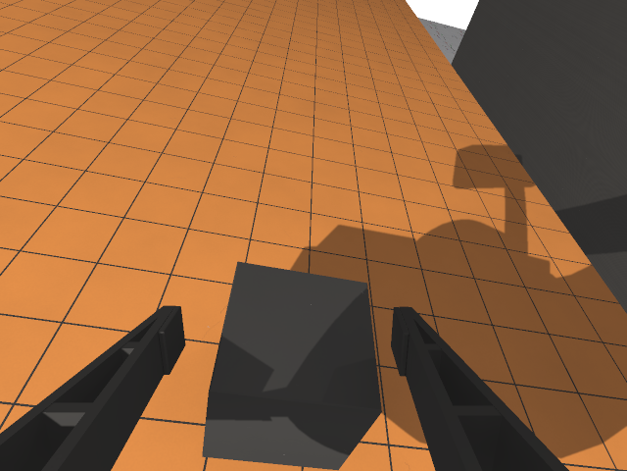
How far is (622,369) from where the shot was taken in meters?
0.230

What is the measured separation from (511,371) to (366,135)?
0.796ft

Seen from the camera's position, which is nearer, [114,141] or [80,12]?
[114,141]

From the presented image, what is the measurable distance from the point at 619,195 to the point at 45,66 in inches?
29.72

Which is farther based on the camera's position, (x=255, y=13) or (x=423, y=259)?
(x=255, y=13)

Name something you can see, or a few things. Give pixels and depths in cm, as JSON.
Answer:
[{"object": "cube", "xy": [292, 370], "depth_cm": 12.5}]

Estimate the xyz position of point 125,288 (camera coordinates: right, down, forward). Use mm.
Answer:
(-92, 26, 196)

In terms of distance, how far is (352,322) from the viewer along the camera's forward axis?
144 millimetres

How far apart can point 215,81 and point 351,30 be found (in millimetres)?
353

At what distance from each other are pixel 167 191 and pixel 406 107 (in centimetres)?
30.6

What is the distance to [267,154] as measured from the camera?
315mm

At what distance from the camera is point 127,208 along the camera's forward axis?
0.777 ft

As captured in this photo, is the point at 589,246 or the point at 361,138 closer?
the point at 361,138

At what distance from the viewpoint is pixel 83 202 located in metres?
0.232

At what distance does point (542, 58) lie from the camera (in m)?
0.860

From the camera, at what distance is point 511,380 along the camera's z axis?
0.678 feet

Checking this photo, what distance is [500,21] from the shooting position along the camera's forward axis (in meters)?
1.066

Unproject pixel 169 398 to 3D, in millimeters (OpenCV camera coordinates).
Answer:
(-58, 66, 162)
